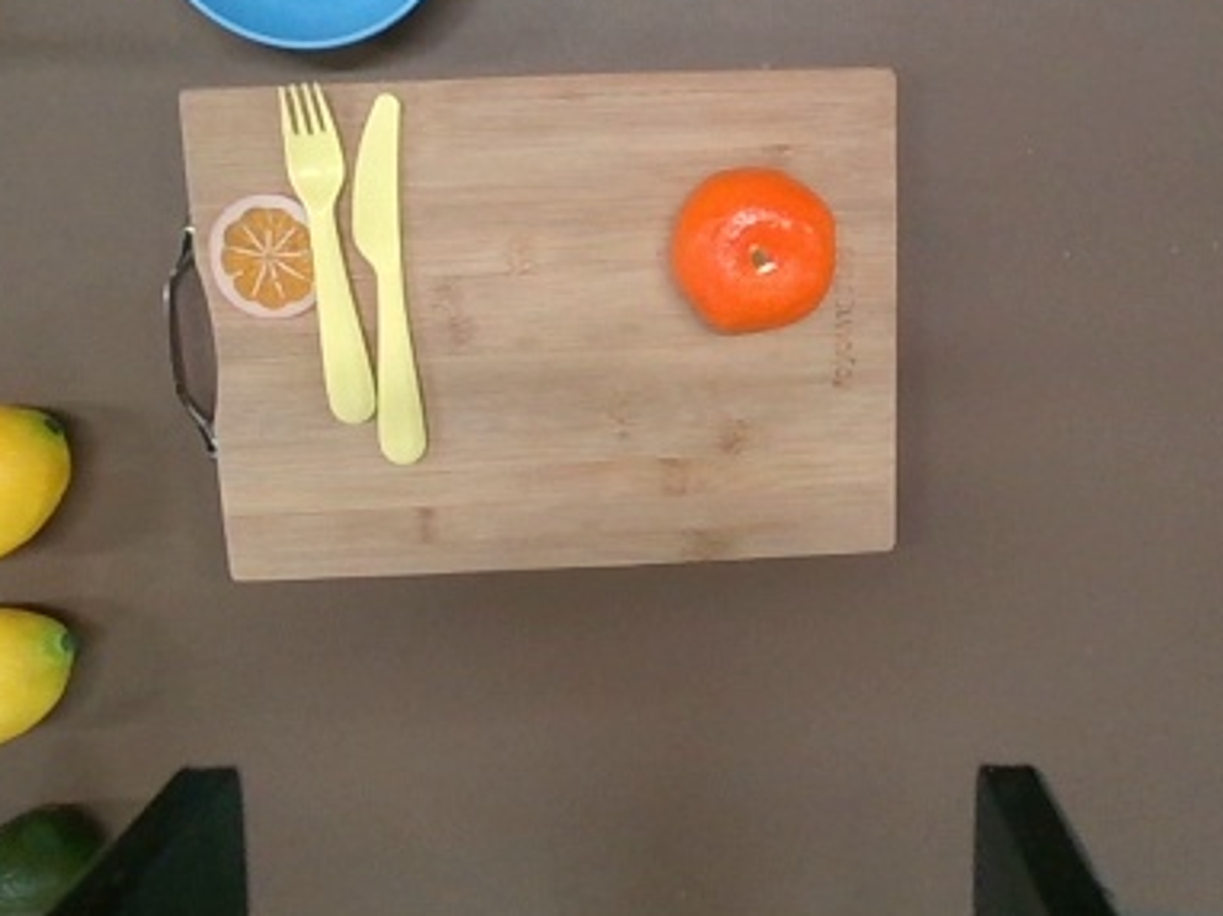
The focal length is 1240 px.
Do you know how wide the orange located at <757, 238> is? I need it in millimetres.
72 mm
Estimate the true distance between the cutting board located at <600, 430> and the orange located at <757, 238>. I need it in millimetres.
134 mm
